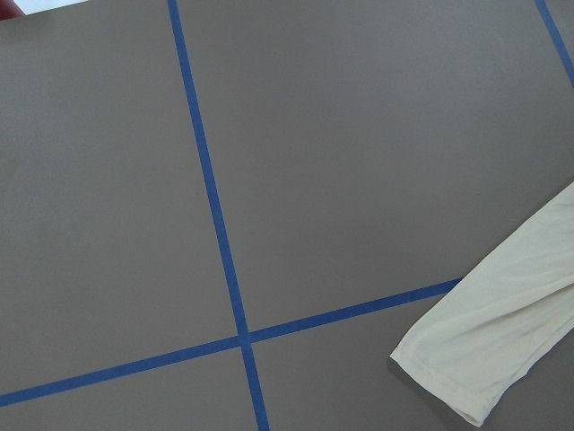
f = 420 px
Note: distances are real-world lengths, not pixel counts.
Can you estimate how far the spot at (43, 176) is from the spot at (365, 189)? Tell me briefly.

Straight line: 32.7cm.

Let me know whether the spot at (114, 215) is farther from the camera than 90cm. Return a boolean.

False

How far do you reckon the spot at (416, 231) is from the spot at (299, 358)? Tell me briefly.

About 16.6cm, straight-line.

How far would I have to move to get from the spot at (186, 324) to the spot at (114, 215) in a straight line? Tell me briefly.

Approximately 13.1cm.

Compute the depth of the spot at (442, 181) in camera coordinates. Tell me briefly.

About 41.9cm.

